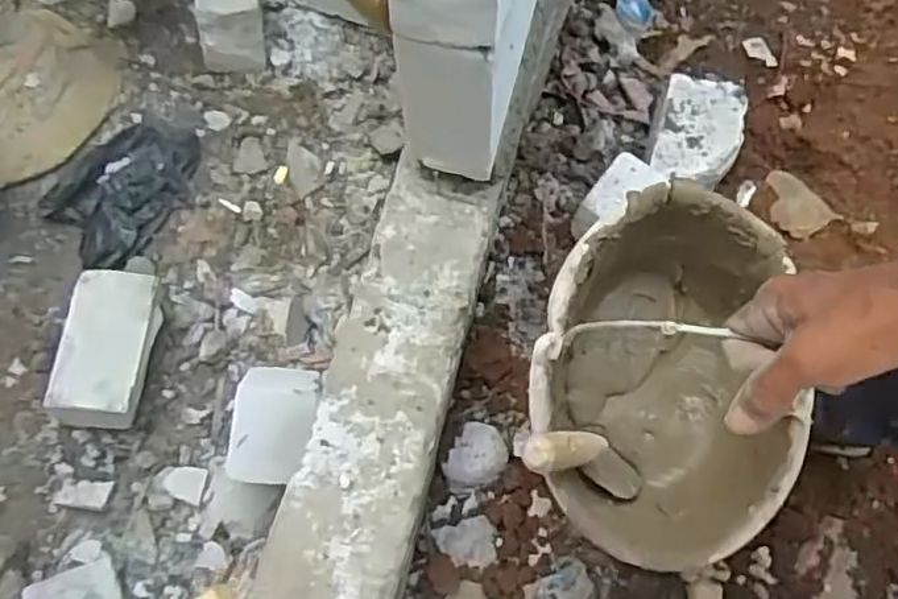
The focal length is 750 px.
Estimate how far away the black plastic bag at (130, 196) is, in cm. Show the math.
Edges: (197, 137), (79, 256)
Physical span ≈ 26.9 cm
Span in the image = √((197 − 79)² + (256 − 137)²) = 168 px
Distance from the camera = focal length × physical span / span in the image = 750 × 26.9 / 168 = 120.1 cm
